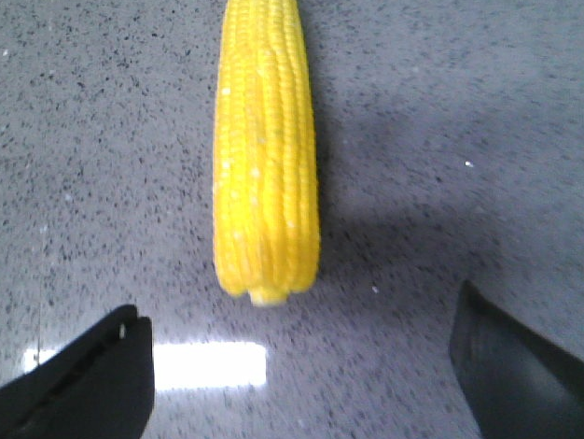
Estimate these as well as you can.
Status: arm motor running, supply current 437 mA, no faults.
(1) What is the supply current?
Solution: 437 mA
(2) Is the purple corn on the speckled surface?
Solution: The corn on the speckled surface is yellow, not purple.
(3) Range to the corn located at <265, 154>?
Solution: roughly 20.8 cm
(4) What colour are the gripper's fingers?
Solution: Black
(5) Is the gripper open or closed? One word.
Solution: Open
